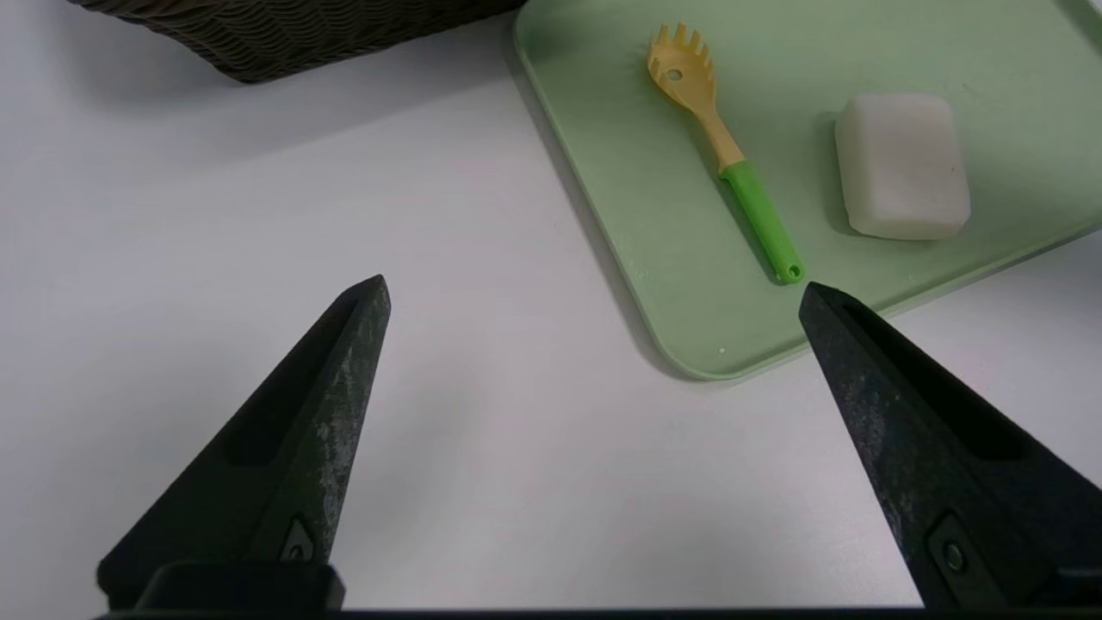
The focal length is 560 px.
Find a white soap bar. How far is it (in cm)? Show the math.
Position in the image: (905, 182)
Endpoints: (892, 94), (912, 238)
Size in the image = √((912 − 892)² + (238 − 94)²) = 145 px
True size ≈ 8.5 cm
Depth = focal length × true size ÷ size in the image = 560 × 8.5 ÷ 145 = 32.8 cm
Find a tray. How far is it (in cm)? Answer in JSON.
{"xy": [1000, 54], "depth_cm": 36.6}
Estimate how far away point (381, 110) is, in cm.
33.2
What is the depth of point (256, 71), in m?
0.319
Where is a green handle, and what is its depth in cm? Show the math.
Position in the image: (740, 175)
Endpoints: (732, 165), (798, 281)
Size in the image = √((798 − 732)² + (281 − 165)²) = 133 px
True size ≈ 7.5 cm
Depth = focal length × true size ÷ size in the image = 560 × 7.5 ÷ 133 = 31.6 cm
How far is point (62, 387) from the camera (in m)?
0.276
